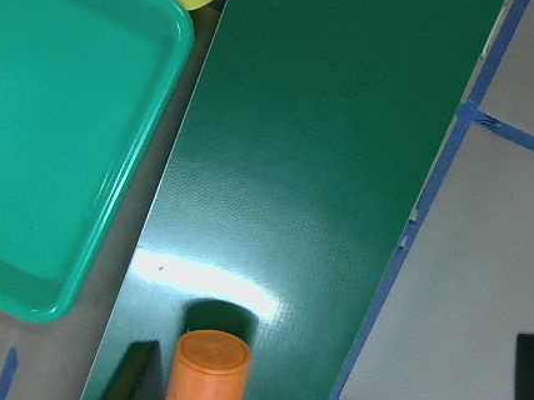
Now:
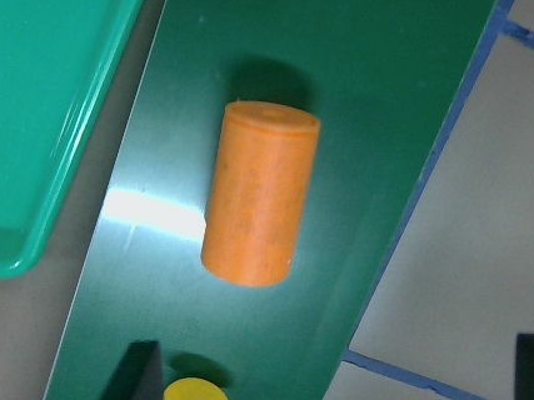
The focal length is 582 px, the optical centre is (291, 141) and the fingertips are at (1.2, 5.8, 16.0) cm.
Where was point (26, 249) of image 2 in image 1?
[61, 297]
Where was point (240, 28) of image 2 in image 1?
[253, 117]
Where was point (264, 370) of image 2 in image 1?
out of view
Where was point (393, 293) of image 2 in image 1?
[378, 347]
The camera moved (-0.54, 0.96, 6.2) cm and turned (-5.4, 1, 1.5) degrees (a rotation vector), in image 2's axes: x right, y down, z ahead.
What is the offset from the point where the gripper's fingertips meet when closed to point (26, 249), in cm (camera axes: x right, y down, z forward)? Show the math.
In image 1: (61, 297)
Lens distortion: small
Corrected for the turn = (61, 297) rotated by (5.4, -1, -1.5) degrees = (58, 246)
Disparity in x = 58 − 26 = 32 px
Pixels from centre = 58 − 291 = -233 px
Depth = (focal length × move right − pixels from centre × move ahead) ÷ disparity = (582 × (-0.54) − (-233) × 6.2) ÷ 32 = (-314.28 − (-1444.6)) ÷ 32 = 1130.32 ÷ 32 = 35.3 cm
Right of the camera = (x − centre x) × depth ÷ focal length = (26 − 291) × 35.3 ÷ 582 = -16.1 cm
Down from the camera = (y − centre y) × depth ÷ focal length = (249 − 141) × 35.3 ÷ 582 = 6.6 cm
Offset = (right, down, depth) − fingertips = (-16.1, 6.6, 35.3) − (1.2, 5.8, 16.0) = (-17.3, 0.8, 19.3) cm
Would the fingertips close on that exact spot? no
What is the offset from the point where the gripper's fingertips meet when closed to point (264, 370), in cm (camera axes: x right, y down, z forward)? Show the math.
In image 1: out of view, so can't triangulate
Estimated depth ≈ 32.7 cm
Right of the camera = (x − centre x) × depth ÷ focal length = (264 − 291) × 32.7 ÷ 582 = -1.5 cm
Down from the camera = (y − centre y) × depth ÷ focal length = (370 − 141) × 32.7 ÷ 582 = 12.9 cm
Offset = (right, down, depth) − fingertips = (-1.5, 12.9, 32.7) − (1.2, 5.8, 16.0) = (-2.7, 7.1, 16.7) cm
Would the fingertips close on that exact spot? no
